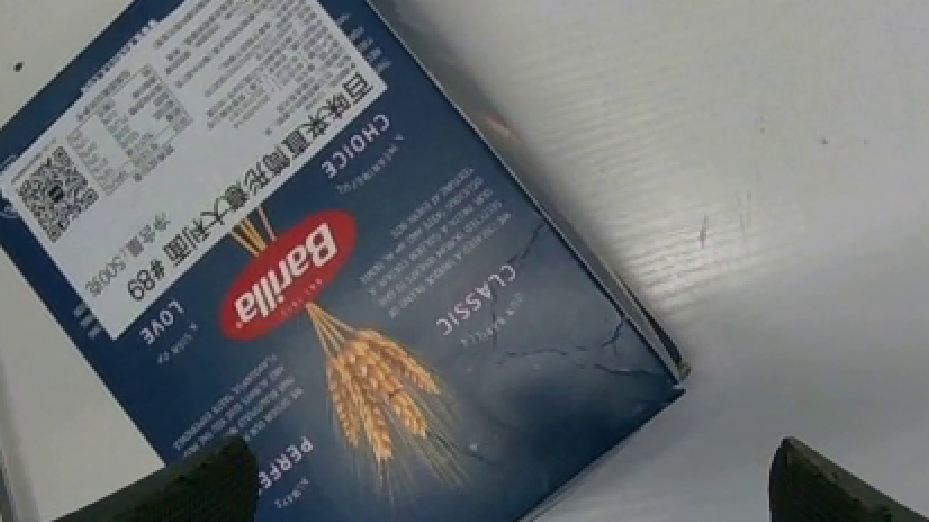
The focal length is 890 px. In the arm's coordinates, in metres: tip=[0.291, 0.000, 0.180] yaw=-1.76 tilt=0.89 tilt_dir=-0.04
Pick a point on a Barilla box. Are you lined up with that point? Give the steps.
Barilla box: pixel (259, 201)
Where the gripper would land if it went straight down: (584, 411)
Offset right in the image ~ -0.094 m
Offset up in the image ~ 0.059 m
Image right, in the arm's axes = (cos(yaw), sin(yaw)) = (cos(-1.76), sin(-1.76)) = (-0.188, -0.982)
Image up, in the arm's axes = (-sin(yaw), cos(yaw)) = (0.982, -0.188)
Move = offset right * image right + offset up * image up = -0.094 * (-0.188, -0.982) + 0.059 * (0.982, -0.188) = (0.076, 0.081) m
Goal = tip + move = (0.291, 0.000) + (0.076, 0.081) = (0.367, 0.081) m
Distance to move = sqrt(0.076**2 + 0.081**2) = 0.111 m
Lined up (within 0.02 m)? 0.111 >= 0.02, so no
